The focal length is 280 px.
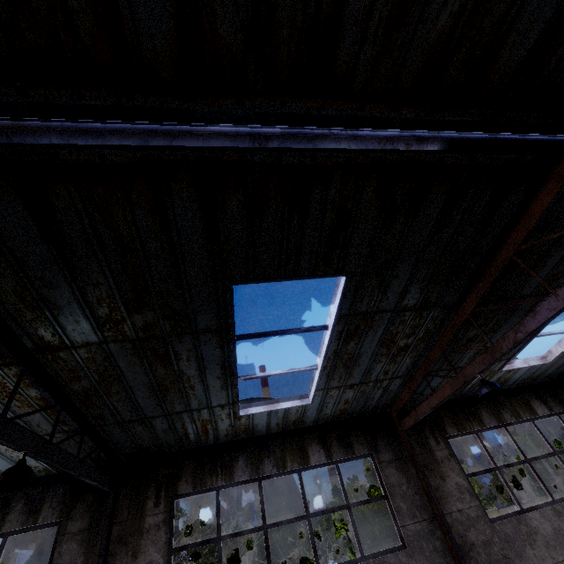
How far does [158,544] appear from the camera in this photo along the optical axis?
21.3 ft

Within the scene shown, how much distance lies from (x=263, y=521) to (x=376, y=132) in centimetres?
866

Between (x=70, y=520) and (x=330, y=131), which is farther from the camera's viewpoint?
(x=70, y=520)

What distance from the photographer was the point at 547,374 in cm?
995

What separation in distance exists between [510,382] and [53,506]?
13.8m

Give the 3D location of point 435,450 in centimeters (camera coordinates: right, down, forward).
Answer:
(458, 503, 841)

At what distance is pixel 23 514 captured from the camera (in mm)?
6641

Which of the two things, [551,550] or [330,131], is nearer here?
[330,131]

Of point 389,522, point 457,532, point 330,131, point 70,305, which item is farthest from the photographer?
point 389,522

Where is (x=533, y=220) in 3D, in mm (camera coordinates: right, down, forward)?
(4011, -976, 4496)

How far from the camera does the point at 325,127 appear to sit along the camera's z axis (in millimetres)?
3125

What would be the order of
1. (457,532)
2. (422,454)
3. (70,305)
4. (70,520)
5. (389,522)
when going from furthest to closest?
(389,522), (422,454), (457,532), (70,520), (70,305)

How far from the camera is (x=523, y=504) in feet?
95.5

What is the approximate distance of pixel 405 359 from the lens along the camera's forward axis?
7.05 metres

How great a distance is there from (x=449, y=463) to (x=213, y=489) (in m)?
6.71

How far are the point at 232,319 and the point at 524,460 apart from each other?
1015cm

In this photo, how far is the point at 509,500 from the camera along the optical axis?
107ft

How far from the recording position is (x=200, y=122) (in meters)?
2.85

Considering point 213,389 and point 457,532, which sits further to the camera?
point 457,532

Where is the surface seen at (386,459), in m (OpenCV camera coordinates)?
(3.01, 5.12, 8.12)

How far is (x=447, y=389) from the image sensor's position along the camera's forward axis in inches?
260

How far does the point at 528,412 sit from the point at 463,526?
466 centimetres

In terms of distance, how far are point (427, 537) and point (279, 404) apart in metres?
4.87
